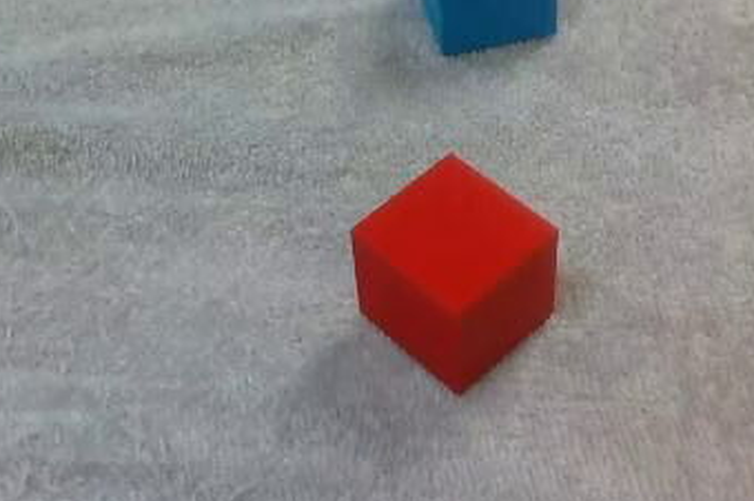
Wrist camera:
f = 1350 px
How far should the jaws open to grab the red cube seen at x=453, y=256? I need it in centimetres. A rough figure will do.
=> 5 cm
